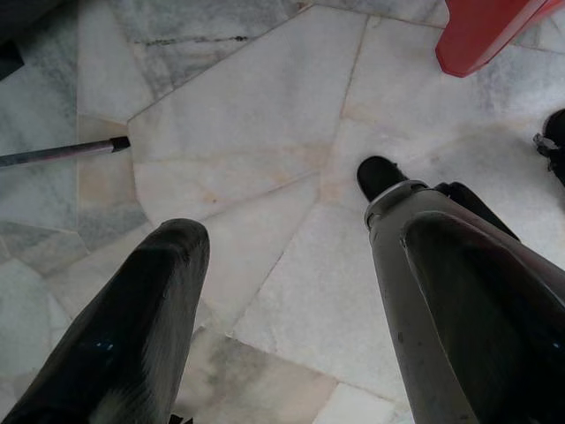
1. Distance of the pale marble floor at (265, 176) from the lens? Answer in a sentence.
The depth of the pale marble floor at (265, 176) is 25.0 in.
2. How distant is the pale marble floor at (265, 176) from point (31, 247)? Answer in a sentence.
Measured in 3D, the distance from point (31, 247) to the pale marble floor at (265, 176) is 21.7 in.
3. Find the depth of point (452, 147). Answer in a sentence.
Seen from the camera, point (452, 147) lies at a depth of 22.7 in.
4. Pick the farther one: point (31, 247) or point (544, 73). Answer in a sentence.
In terms of distance to the camera, between point (31, 247) and point (544, 73) the larger belongs to point (31, 247).
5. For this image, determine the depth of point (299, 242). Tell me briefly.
The range from the camera to point (299, 242) is 25.3 in.
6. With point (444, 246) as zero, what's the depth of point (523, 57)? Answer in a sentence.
In this image, point (523, 57) is behind point (444, 246) by roughly 18.0 in.
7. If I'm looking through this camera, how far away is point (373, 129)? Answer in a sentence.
Seen from the camera, point (373, 129) lies at a depth of 23.2 in.
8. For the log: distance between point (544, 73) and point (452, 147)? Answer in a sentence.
Measured in 3D, the distance from point (544, 73) to point (452, 147) is 6.5 in.
